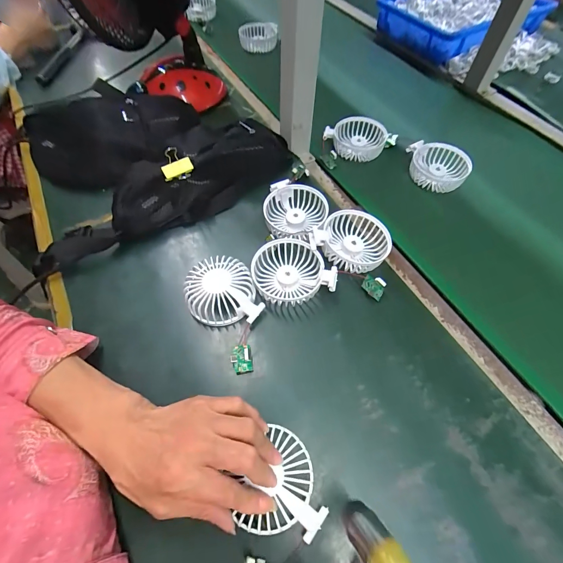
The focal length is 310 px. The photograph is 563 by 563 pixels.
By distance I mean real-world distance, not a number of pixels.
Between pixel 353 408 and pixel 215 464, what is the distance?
0.529ft

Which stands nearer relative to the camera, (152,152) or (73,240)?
(73,240)

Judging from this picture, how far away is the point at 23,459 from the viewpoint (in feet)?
0.721

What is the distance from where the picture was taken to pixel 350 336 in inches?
14.74

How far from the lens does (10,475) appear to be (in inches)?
8.17

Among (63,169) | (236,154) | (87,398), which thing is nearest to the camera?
(87,398)

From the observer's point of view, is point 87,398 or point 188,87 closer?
point 87,398

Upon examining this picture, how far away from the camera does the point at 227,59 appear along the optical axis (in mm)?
848

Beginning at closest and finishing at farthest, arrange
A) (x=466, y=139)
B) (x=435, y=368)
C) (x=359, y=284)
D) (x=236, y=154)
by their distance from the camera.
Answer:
(x=435, y=368) < (x=359, y=284) < (x=236, y=154) < (x=466, y=139)

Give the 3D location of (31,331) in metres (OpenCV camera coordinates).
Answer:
(-0.245, 0.049, 0.307)

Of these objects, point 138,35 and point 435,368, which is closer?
point 435,368

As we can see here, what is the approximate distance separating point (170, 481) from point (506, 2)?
83.0 centimetres

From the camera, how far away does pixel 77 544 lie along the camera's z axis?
8.65 inches

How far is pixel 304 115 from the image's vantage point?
461 millimetres

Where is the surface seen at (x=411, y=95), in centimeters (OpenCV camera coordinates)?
(31.3, -44.9, 75.6)

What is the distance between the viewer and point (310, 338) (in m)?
0.380

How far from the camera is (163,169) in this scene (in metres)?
0.429

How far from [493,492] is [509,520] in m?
0.022

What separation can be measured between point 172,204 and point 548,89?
81.3 cm

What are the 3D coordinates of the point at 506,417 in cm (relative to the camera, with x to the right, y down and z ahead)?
(23.2, 14.0, 32.3)

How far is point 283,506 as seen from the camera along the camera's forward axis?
0.271 metres

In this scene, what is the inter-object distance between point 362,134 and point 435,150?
0.125 meters

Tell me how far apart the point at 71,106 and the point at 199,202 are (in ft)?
0.820
